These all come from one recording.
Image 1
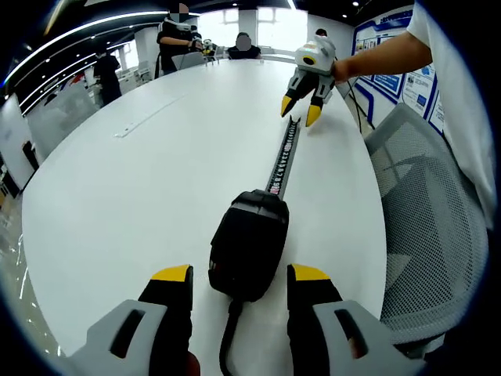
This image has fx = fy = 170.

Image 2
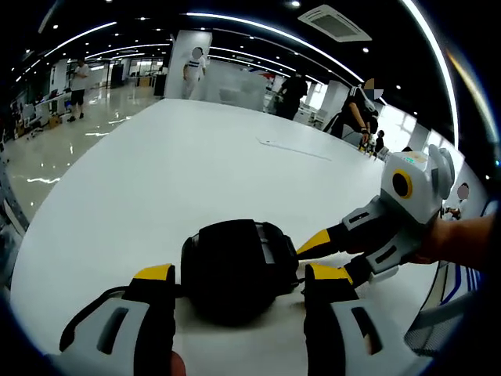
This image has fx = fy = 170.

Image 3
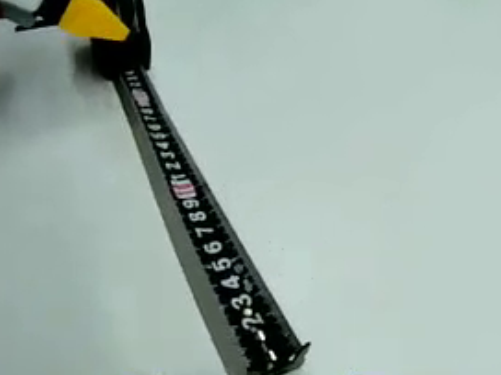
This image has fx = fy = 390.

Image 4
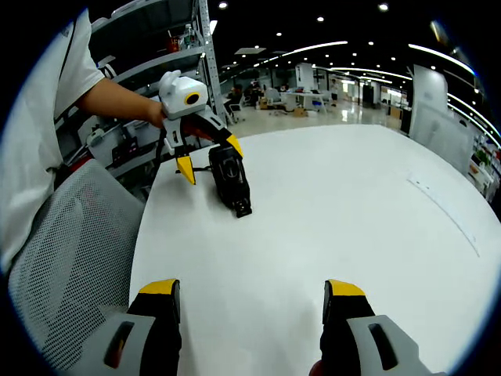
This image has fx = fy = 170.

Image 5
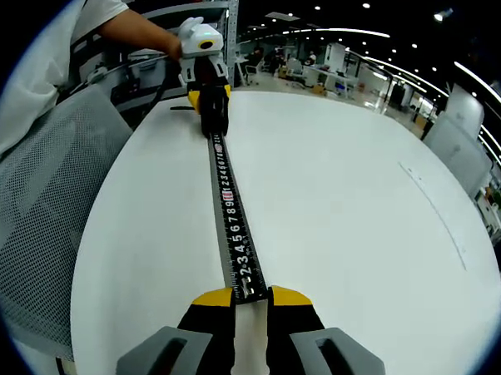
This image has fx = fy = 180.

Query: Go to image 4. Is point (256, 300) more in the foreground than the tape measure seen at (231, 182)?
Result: yes
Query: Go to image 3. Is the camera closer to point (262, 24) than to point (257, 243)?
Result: no
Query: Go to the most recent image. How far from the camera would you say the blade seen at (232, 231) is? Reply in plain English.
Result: About 15.4 cm.
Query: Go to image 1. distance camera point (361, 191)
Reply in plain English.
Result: I'd estimate 22.4 cm.
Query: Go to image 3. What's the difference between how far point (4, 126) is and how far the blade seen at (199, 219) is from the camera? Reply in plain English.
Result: Something like 7.7 cm.
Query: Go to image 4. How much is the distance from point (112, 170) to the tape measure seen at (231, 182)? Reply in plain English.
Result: 129.0 cm
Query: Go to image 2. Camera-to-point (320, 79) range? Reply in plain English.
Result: Depth: 466.2 cm.
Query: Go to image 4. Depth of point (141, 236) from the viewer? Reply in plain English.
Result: Somewhere near 24.1 cm.
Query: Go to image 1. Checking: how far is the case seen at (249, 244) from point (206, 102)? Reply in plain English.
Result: About 47.0 cm.
